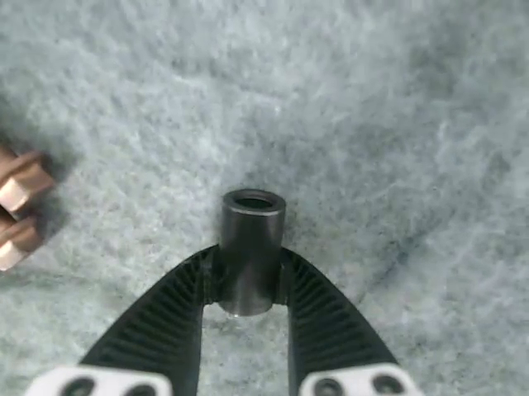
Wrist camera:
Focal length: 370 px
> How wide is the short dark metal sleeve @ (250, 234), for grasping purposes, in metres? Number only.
0.017
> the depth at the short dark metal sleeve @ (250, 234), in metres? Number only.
0.101
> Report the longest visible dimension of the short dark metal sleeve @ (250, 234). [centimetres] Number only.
3.7
